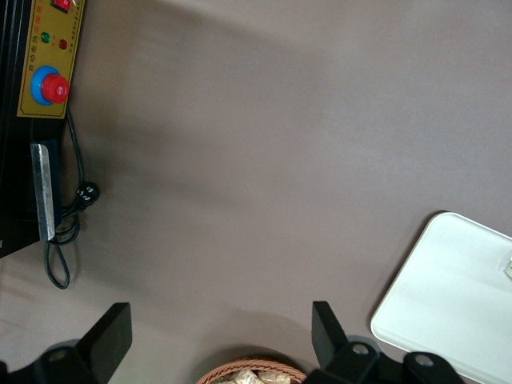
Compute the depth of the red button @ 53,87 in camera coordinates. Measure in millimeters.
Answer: 433 millimeters
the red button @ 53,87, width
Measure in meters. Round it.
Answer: 0.04 meters
